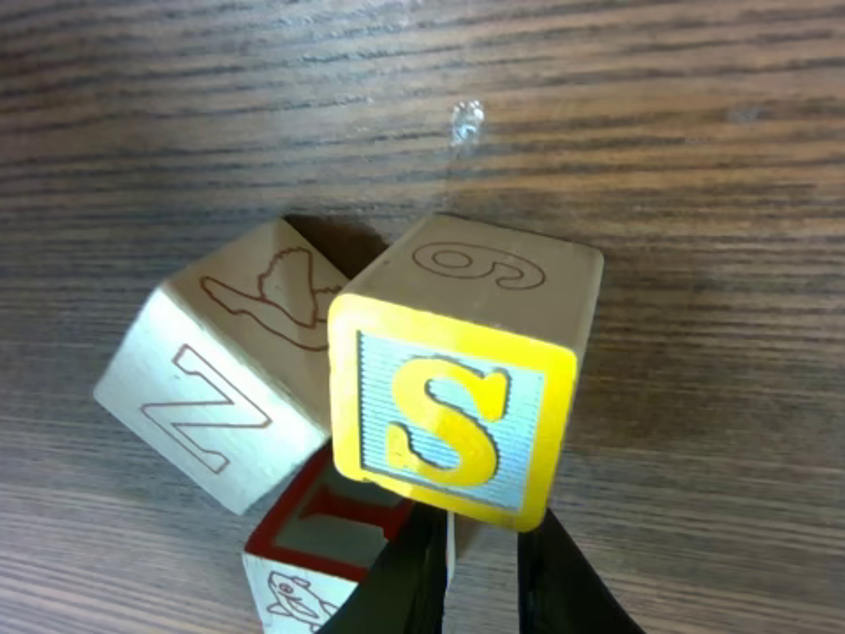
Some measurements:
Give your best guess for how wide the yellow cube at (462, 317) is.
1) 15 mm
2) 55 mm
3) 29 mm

3

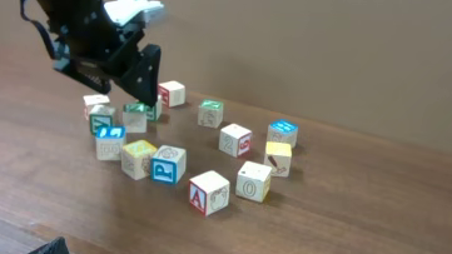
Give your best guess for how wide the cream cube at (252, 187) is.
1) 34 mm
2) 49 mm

1

